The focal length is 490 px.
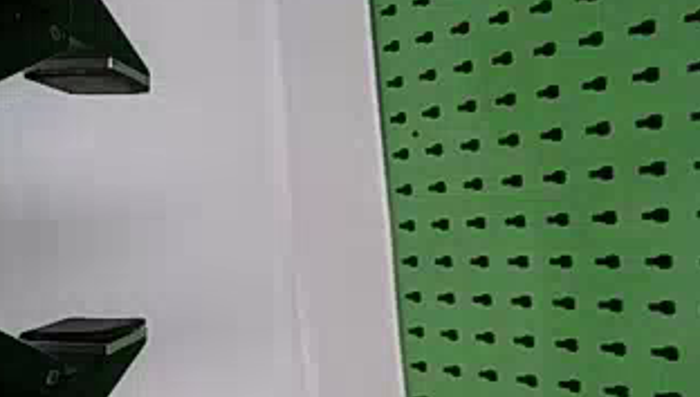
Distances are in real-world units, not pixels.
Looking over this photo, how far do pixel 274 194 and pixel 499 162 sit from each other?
28.6 cm

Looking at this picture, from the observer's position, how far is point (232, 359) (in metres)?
0.428

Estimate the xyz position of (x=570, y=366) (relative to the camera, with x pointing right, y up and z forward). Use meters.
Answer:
(0.262, -0.200, 0.564)

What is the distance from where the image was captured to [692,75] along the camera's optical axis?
48.6 cm

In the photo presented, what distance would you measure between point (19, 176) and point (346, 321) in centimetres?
37.8

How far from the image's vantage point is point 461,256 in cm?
63.4

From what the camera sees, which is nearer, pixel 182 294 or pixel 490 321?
pixel 182 294

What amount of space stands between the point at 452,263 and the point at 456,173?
11.9 cm

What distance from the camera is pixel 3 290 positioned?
0.289m

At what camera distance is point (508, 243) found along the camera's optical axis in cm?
59.9

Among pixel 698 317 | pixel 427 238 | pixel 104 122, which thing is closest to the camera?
pixel 104 122

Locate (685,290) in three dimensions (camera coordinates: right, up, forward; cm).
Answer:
(35.3, -9.7, 49.8)

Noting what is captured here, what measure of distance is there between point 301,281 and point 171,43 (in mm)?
262

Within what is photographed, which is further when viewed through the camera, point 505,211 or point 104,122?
point 505,211

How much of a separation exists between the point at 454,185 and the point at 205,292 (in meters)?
0.356

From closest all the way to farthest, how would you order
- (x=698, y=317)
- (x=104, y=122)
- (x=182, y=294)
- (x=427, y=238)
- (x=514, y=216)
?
(x=104, y=122) < (x=182, y=294) < (x=698, y=317) < (x=514, y=216) < (x=427, y=238)

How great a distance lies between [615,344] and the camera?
53.8 centimetres

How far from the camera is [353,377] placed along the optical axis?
58.1cm

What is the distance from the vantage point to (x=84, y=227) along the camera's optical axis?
0.331m

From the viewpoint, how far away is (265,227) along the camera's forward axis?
18.72 inches

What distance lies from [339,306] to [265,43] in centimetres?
30.2

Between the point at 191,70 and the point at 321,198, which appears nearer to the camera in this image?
the point at 191,70

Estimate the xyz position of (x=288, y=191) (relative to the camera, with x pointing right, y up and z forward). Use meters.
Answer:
(-0.064, 0.007, 0.507)
